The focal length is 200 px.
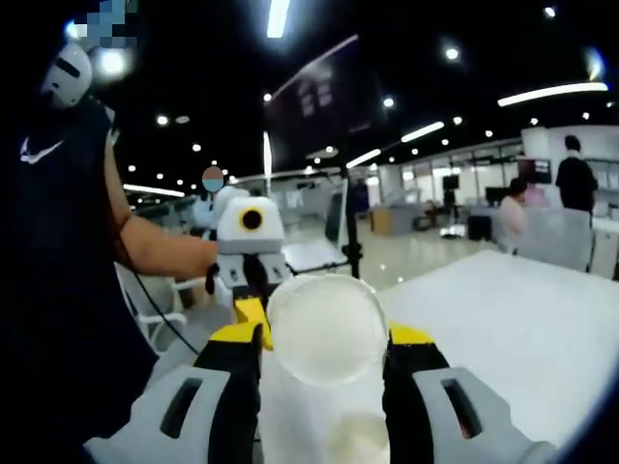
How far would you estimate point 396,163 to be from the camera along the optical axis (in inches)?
218.32

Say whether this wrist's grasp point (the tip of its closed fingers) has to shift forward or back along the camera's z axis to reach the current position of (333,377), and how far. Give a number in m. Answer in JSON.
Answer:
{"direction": "back", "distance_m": 0.043}

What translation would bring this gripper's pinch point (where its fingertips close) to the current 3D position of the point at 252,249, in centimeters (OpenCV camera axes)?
(-8.8, -3.8, 9.9)

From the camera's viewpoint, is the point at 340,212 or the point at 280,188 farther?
the point at 280,188

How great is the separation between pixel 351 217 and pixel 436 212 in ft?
17.83

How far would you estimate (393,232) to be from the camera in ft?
17.06

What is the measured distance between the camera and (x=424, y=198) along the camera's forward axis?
5339 millimetres

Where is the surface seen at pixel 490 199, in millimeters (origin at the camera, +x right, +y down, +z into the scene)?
(4064, -847, 3546)

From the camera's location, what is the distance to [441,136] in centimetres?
473.2

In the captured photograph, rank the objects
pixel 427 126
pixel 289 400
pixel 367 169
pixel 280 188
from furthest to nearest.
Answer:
pixel 280 188, pixel 367 169, pixel 427 126, pixel 289 400

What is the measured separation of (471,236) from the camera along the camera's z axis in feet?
11.64

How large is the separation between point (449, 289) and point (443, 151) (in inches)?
232.51

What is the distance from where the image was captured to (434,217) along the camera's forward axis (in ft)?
16.93

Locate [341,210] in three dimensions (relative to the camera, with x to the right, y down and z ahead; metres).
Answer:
(0.069, -0.077, 0.624)

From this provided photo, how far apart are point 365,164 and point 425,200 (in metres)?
2.08

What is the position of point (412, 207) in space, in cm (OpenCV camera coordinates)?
(260.5, -78.2, 529.7)

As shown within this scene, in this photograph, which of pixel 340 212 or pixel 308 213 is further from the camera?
pixel 308 213

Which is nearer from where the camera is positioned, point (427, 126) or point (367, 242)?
point (427, 126)

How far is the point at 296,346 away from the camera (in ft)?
0.33

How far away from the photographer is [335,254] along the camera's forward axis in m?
0.69

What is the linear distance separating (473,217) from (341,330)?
4.70 metres

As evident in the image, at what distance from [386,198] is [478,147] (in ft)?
10.75

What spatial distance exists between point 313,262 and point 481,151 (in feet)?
19.88

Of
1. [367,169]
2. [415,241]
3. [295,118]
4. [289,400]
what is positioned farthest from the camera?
[367,169]

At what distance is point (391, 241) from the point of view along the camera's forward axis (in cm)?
479.5

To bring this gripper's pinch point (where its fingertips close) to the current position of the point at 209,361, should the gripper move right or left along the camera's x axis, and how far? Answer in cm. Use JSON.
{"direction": "left", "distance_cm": 5.4}

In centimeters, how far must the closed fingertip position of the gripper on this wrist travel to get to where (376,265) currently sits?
348.4
